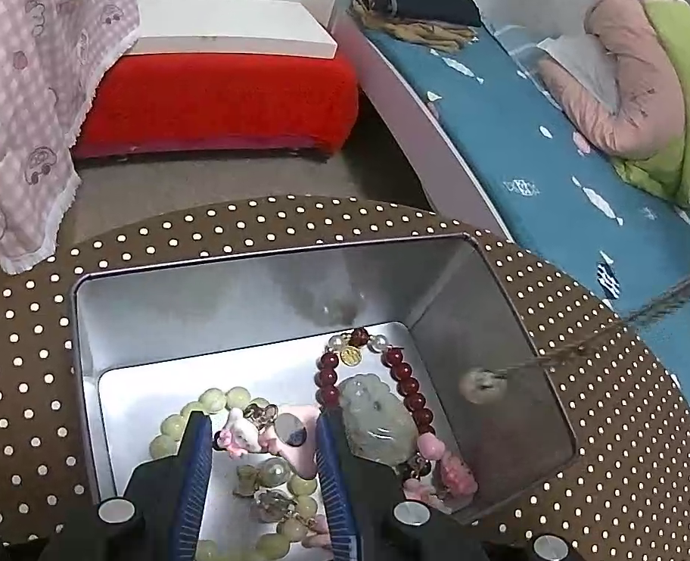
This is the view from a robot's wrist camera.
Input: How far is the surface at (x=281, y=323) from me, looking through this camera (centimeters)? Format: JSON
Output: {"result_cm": 18.5}
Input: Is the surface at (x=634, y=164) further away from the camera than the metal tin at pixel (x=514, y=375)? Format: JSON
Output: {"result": true}
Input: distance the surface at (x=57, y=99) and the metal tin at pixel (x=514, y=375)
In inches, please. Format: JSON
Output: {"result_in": 29.3}
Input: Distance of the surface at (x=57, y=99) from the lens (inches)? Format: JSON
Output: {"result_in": 23.6}
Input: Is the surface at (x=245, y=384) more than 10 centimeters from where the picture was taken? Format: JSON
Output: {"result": true}
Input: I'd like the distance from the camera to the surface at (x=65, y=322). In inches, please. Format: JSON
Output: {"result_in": 6.9}
